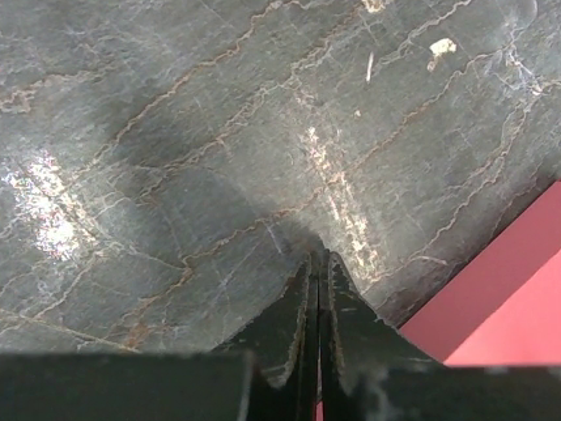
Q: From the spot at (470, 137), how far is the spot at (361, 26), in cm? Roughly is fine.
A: Around 5 centimeters.
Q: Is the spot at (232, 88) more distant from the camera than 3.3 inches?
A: yes
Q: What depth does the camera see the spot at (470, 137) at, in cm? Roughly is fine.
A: About 15 centimeters from the camera.
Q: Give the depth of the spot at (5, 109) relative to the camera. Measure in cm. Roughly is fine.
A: Somewhere near 13 centimeters.
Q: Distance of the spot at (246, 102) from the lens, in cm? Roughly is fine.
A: 14 centimeters from the camera.
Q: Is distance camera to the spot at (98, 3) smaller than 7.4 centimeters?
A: no
